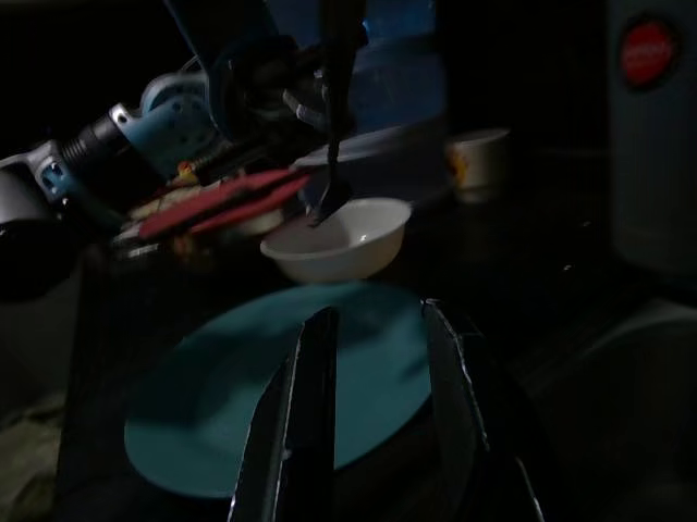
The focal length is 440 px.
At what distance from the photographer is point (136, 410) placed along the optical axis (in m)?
0.29

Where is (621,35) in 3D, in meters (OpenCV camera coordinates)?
(0.173, -0.138, 0.276)

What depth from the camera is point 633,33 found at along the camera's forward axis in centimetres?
26.9

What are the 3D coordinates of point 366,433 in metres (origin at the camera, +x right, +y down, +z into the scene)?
(0.010, 0.095, 0.234)

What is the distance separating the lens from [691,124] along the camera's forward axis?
0.27 metres

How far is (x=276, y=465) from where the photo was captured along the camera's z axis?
0.212 feet

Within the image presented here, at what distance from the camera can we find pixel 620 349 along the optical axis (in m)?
0.33

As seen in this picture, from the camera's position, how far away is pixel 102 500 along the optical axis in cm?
24.8

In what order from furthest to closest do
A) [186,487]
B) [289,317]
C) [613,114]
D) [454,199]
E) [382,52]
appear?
[454,199]
[382,52]
[289,317]
[613,114]
[186,487]

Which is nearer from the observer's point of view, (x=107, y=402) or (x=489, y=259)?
(x=107, y=402)

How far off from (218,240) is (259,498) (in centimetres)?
46.9

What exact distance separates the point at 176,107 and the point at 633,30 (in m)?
0.29

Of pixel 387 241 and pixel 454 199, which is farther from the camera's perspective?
pixel 454 199

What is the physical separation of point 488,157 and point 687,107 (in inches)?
11.84

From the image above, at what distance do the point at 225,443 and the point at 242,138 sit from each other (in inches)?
7.26

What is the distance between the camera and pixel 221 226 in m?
0.49

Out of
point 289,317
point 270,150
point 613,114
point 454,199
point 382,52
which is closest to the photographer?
point 270,150

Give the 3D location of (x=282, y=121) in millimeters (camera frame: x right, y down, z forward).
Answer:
(-37, -77, 254)

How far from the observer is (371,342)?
0.33 metres

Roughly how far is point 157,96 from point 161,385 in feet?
0.66

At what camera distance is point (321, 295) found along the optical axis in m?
0.40

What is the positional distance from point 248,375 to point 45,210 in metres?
0.18

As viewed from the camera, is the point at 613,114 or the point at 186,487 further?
the point at 613,114
